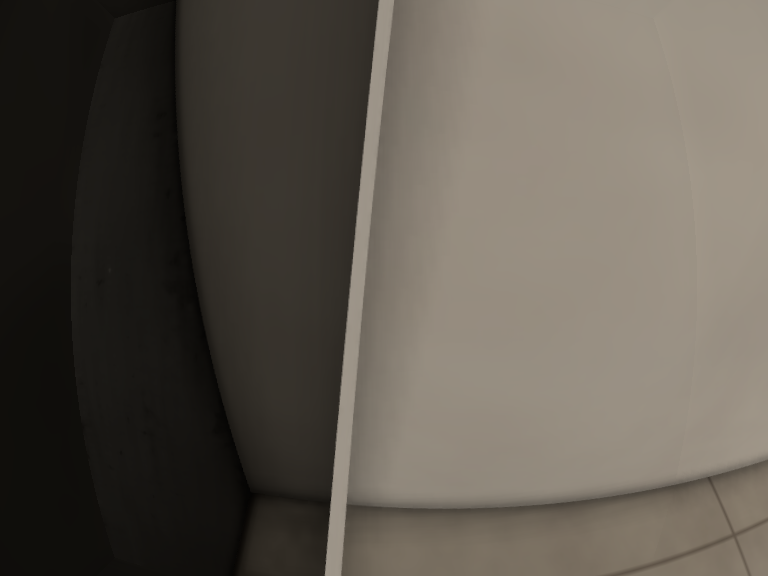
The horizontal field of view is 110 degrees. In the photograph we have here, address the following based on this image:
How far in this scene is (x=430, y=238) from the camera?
0.200m

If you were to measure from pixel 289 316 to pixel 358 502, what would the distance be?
24.0 centimetres

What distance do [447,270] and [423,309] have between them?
0.028 m

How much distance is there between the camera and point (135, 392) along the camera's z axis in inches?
6.00

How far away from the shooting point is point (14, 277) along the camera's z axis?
7.9 cm

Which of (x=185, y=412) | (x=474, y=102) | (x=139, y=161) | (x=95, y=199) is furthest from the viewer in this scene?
(x=185, y=412)

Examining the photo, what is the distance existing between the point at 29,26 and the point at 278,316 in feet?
0.636

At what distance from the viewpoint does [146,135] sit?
5.56 inches

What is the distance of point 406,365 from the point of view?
0.250 metres

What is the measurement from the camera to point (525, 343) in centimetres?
23.9

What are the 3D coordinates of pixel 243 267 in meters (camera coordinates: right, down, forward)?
(-0.078, -0.011, 0.211)

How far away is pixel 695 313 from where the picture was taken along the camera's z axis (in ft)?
0.741

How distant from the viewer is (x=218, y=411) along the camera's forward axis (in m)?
0.268

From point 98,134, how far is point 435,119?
0.139 metres

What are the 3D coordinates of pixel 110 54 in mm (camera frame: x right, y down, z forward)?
(-98, -84, 102)

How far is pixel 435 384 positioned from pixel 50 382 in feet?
0.723

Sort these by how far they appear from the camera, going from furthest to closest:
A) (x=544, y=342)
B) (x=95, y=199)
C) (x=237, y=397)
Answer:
1. (x=237, y=397)
2. (x=544, y=342)
3. (x=95, y=199)

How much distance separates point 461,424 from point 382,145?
0.687 ft

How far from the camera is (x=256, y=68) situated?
153 mm

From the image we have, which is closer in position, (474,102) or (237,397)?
(474,102)

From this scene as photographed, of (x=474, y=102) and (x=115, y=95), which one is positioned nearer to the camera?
(x=115, y=95)

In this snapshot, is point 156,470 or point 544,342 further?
point 544,342

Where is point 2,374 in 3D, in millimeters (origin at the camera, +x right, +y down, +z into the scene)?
(-107, 24, 73)
